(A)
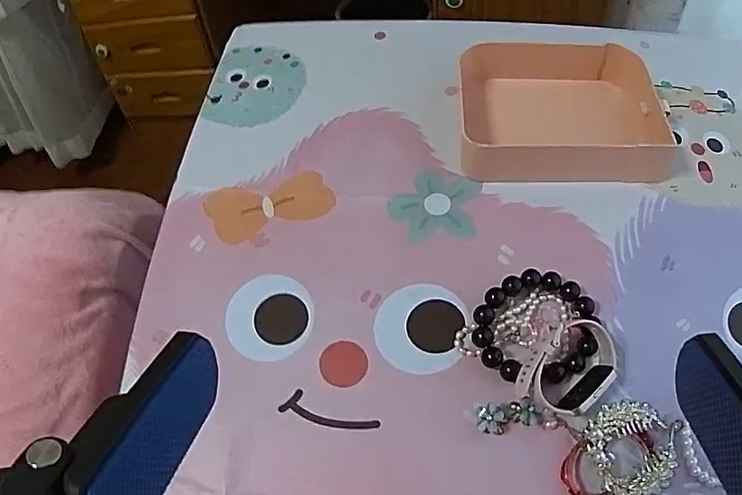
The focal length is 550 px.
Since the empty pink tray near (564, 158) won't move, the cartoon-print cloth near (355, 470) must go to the right in the image to meet it.
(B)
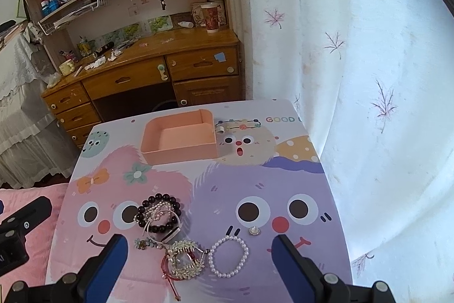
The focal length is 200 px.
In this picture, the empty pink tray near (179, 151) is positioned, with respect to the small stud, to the left.
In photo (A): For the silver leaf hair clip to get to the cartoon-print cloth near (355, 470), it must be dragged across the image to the left.
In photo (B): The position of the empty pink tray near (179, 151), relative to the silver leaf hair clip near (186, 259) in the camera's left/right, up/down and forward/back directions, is 0.020m to the left, 0.207m up and 0.097m forward.
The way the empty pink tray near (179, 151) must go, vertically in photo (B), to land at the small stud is down.
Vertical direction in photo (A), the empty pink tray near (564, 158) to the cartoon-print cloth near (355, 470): down.
